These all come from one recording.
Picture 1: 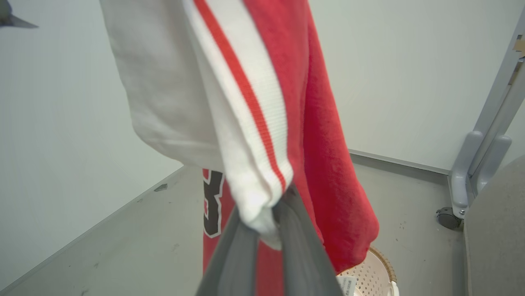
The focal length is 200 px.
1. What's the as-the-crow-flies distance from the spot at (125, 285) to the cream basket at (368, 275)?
62 centimeters
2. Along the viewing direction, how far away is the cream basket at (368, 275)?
41 centimeters
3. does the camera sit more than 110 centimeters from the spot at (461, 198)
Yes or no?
no
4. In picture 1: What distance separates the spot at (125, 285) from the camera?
53 centimeters
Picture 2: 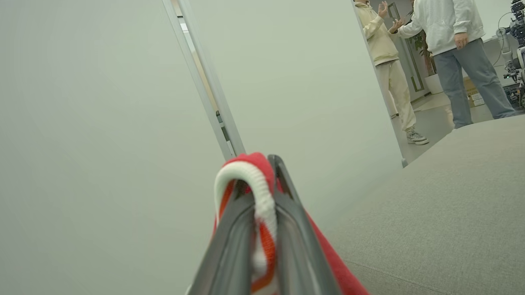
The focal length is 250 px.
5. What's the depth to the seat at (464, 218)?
50 centimeters
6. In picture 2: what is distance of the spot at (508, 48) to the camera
221 centimeters
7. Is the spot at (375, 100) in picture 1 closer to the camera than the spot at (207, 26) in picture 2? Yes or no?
yes
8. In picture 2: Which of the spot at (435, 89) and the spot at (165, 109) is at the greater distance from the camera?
the spot at (435, 89)
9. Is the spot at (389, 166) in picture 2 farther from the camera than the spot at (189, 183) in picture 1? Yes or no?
yes
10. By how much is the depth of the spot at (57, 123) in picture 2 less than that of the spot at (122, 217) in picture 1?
14 centimeters
